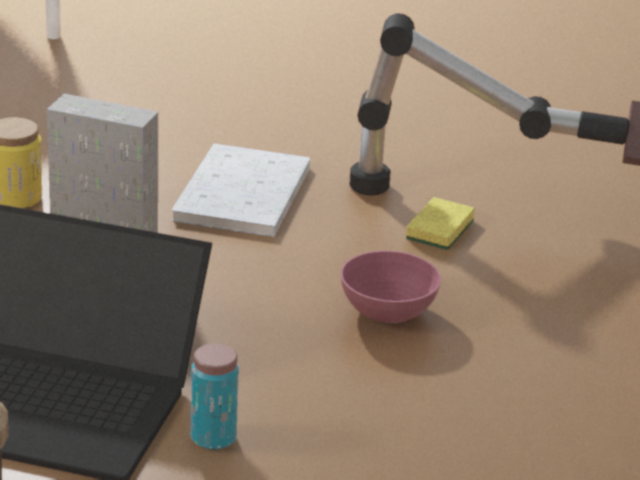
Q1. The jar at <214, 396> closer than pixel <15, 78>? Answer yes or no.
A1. yes

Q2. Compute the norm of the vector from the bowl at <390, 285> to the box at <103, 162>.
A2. 0.47 m

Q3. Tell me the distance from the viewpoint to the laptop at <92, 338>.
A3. 2.54 m

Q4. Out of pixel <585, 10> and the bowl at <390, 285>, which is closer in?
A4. the bowl at <390, 285>

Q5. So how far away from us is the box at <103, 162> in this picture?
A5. 2.78 m

